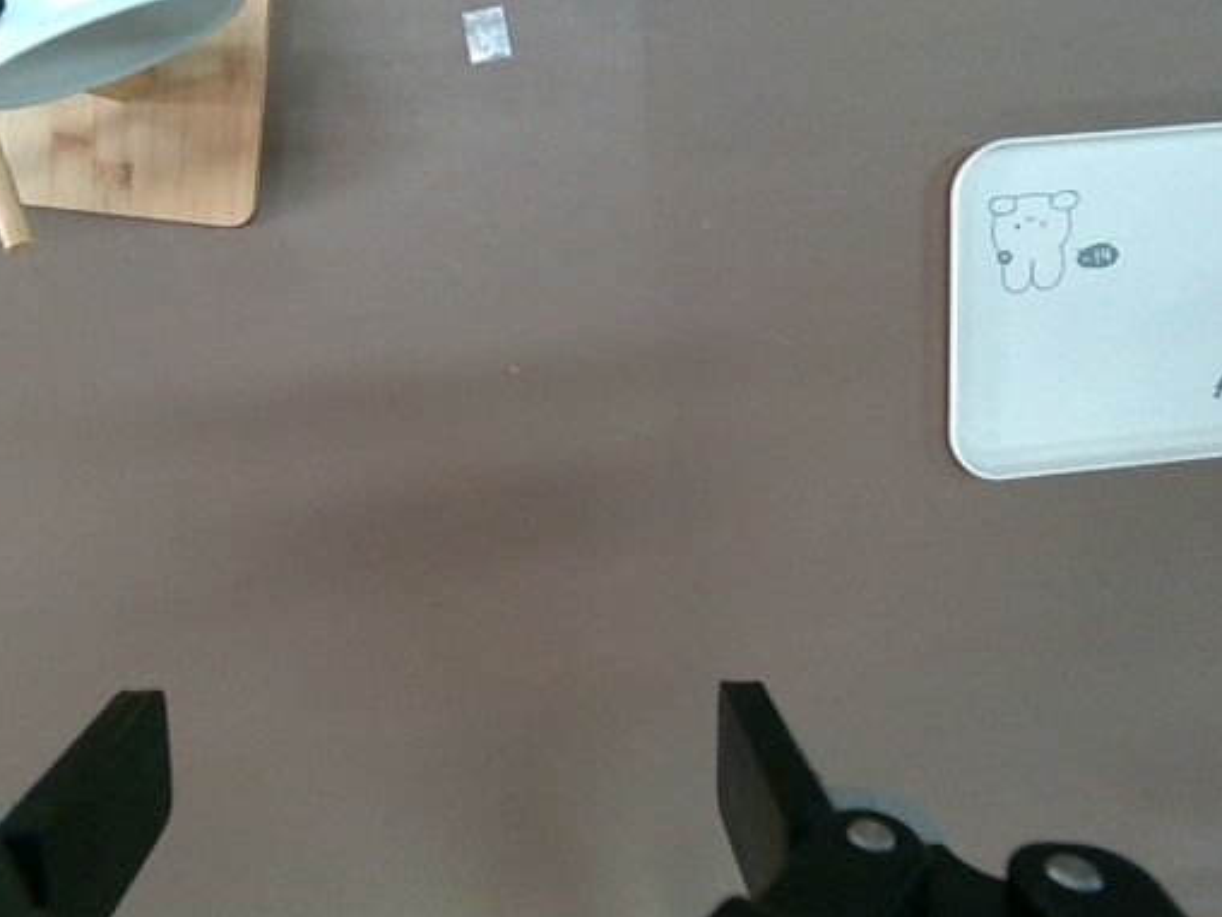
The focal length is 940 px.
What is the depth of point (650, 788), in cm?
64.1
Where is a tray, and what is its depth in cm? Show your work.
Position in the image: (1107, 249)
Edges: (1108, 133), (1108, 468)
Apparent span = 468 - 133 = 335 px
Physical span: about 21.9 cm
Depth = focal length * physical span / apparent span = 940 * 21.9 / 335 = 61.5 cm
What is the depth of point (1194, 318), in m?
0.608
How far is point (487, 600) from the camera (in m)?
0.609
